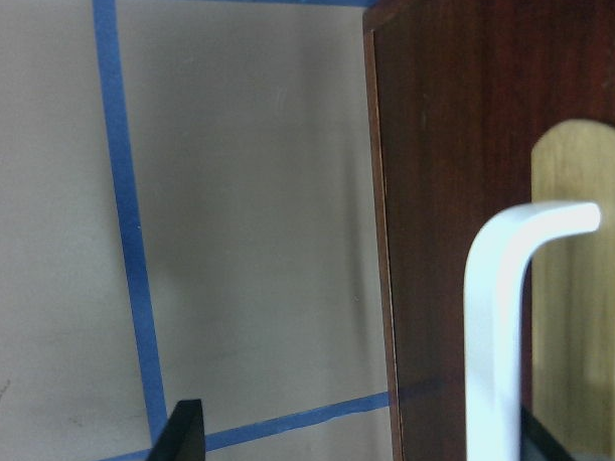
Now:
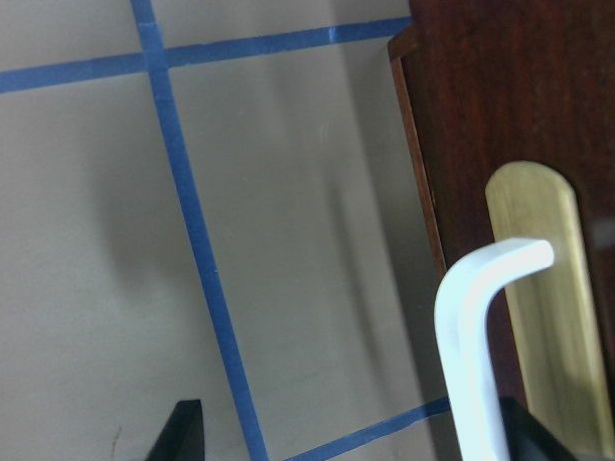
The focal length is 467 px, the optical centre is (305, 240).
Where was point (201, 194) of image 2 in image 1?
[134, 142]
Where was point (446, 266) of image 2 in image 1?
[389, 260]
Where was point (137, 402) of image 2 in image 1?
[31, 356]
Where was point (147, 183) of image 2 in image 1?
[73, 119]
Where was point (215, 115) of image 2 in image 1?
[162, 57]
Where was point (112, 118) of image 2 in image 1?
[42, 40]
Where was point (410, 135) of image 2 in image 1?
[372, 116]
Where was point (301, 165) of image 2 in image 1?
[250, 129]
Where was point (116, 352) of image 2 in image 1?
[14, 299]
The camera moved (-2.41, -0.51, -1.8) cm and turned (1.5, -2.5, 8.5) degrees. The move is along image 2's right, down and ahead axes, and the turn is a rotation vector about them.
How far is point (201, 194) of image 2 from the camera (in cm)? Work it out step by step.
Same point in image 1: (134, 142)
Lens distortion: small
Corrected for the turn = (134, 142) rotated by (-1.5, 2.5, -8.5) degrees = (146, 180)
Disparity in x = 146 − 201 = -55 px
Pixels from centre = 146 − 305 = -159 px
Depth = (focal length × move right − pixels from centre × move ahead) ÷ disparity = (467 × (-2.41) − (-159) × (-1.8)) ÷ (-55) = (-1125.47 − 286.2) ÷ (-55) = -1411.67 ÷ (-55) = 25.7 cm
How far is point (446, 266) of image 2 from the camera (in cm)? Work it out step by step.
Same point in image 1: (389, 260)
Lens distortion: small
Corrected for the turn = (389, 260) rotated by (-1.5, 2.5, -8.5) degrees = (413, 258)
Disparity in x = 413 − 446 = -33 px
Pixels from centre = 413 − 305 = 108 px
Depth = (focal length × move right − pixels from centre × move ahead) ÷ disparity = (467 × (-2.41) − 108 × (-1.8)) ÷ (-33) = (-1125.47 − (-194.4)) ÷ (-33) = -931.07 ÷ (-33) = 28.2 cm
